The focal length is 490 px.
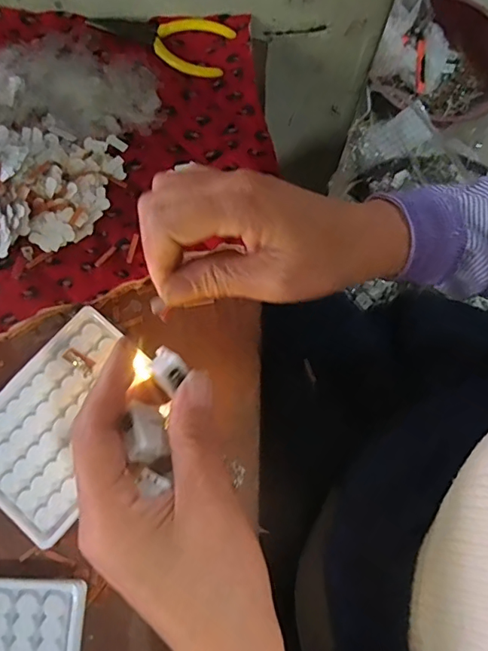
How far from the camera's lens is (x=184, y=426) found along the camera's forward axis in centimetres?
22.2

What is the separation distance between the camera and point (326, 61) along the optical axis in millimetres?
460

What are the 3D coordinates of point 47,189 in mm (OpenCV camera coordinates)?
(-144, -100, 362)

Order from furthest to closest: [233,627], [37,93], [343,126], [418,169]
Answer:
1. [418,169]
2. [343,126]
3. [37,93]
4. [233,627]

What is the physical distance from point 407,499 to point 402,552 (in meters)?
0.044

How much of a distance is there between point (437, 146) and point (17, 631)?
1.125 meters

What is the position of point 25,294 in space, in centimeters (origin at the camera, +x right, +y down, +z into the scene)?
(-15.4, -2.2, 34.7)

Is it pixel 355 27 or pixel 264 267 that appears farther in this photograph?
pixel 355 27

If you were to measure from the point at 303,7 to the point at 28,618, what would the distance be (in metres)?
0.485

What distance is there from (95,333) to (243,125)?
19.9 centimetres

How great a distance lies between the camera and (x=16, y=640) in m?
0.288

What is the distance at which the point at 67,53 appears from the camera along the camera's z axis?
0.401 m

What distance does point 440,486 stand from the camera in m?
0.426

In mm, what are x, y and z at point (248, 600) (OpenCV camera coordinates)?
(2, 115, 206)

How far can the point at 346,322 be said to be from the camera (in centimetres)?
45.0

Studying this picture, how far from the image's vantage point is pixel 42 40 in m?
0.405

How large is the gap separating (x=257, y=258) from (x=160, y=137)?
0.613 ft

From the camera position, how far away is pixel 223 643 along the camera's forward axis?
0.199 m

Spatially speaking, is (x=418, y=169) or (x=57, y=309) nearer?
(x=57, y=309)

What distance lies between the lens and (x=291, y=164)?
1.878ft

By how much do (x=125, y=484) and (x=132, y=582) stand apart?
0.124 ft

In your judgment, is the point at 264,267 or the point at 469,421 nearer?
the point at 264,267

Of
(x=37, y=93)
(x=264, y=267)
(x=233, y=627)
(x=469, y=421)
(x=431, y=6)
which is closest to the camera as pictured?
(x=233, y=627)
